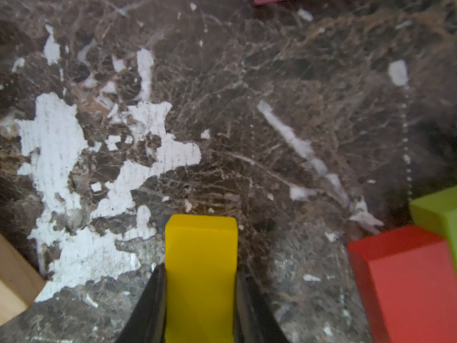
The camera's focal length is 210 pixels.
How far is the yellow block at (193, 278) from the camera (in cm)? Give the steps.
True span: about 2.7 cm
Edges: (167, 278), (235, 278)
Span in pixels = 235 - 167 = 68 px
Depth = focal length * true span / span in pixels = 210 * 2.7 / 68 = 8.3 cm
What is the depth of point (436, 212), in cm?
7.7
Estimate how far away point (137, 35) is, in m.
0.09
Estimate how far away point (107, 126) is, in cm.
9.9
